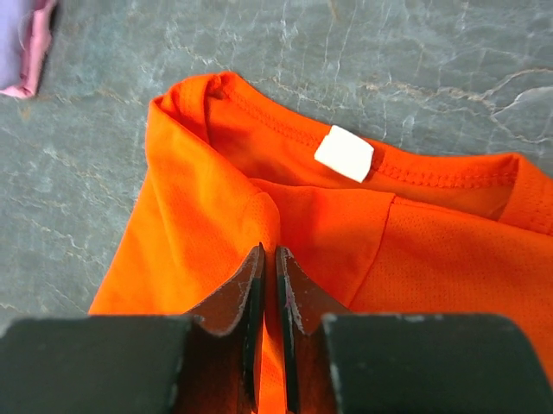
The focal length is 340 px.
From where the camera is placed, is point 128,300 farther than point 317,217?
Yes

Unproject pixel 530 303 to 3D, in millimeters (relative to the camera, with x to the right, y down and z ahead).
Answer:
(91, 34, 119)

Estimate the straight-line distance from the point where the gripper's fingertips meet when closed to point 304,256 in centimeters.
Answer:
1.8

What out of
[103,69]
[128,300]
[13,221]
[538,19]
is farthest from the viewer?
[13,221]

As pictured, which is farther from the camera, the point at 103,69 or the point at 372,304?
the point at 103,69

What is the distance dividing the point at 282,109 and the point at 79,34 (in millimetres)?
202

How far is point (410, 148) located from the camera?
0.147 meters

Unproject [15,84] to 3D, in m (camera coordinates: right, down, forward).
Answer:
(-0.214, -0.103, 0.277)

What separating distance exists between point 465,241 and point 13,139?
0.366m

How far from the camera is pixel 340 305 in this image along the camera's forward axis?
8.6cm

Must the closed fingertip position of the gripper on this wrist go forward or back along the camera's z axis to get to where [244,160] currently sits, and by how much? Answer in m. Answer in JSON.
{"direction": "forward", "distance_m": 0.032}

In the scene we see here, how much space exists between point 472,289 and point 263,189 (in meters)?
0.098

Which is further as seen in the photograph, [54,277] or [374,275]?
[54,277]

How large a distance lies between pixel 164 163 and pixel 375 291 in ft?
0.409

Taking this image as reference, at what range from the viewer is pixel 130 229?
8.33 inches

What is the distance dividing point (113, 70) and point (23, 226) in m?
0.161

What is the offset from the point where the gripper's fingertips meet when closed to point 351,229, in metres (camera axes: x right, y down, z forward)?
(0.036, -0.011, 0.001)

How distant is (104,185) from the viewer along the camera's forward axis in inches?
9.50

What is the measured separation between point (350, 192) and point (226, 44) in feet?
0.384

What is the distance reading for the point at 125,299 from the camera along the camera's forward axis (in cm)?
20.9

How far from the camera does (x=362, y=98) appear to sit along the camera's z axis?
6.19 inches

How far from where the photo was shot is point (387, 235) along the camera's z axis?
0.472 ft

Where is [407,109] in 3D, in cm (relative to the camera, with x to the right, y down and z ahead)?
(5.8, -4.4, 14.8)

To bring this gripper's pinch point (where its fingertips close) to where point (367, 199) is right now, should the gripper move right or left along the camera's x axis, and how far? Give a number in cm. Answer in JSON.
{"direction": "right", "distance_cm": 4.2}

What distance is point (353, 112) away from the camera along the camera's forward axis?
15.9 cm

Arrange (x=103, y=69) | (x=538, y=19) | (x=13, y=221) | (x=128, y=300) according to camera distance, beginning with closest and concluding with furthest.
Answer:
(x=538, y=19) → (x=128, y=300) → (x=103, y=69) → (x=13, y=221)

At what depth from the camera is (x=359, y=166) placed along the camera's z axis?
0.149 meters
